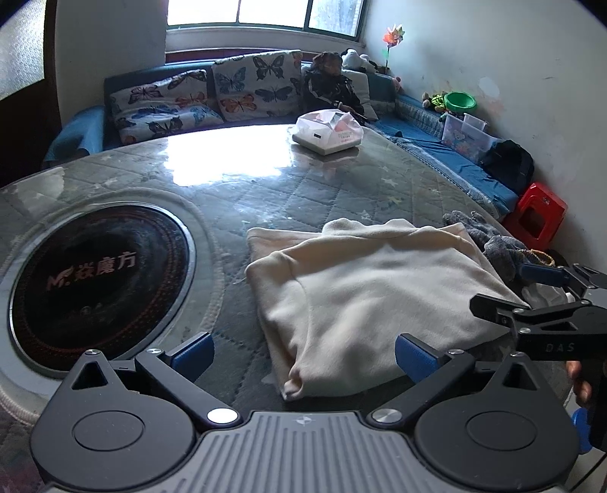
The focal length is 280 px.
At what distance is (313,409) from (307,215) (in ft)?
0.723

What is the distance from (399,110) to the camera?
2.076 meters

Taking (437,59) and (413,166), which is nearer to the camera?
(413,166)

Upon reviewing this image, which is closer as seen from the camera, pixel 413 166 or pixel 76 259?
pixel 76 259

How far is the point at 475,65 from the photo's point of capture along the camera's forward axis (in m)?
1.440

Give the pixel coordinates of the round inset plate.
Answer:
(99, 273)

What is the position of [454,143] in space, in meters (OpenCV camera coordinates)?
(1.078, -0.893, 1.701)

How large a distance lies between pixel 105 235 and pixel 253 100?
1.629m

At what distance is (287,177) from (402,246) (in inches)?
7.84

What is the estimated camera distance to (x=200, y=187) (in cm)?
34.9

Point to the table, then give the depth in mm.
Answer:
[235, 189], 354 mm

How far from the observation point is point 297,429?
0.056m

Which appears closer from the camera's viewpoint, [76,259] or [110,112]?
[76,259]

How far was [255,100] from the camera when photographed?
154.0 centimetres

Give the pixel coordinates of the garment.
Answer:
(364, 300)

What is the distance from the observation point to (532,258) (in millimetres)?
292

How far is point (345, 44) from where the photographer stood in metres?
2.277

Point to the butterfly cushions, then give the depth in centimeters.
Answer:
(227, 94), 145.9 centimeters

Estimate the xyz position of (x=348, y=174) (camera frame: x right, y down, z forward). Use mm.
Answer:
(69, -147, 429)

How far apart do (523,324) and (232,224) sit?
0.287 meters

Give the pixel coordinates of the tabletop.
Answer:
(265, 197)

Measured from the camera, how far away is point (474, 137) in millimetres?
1541
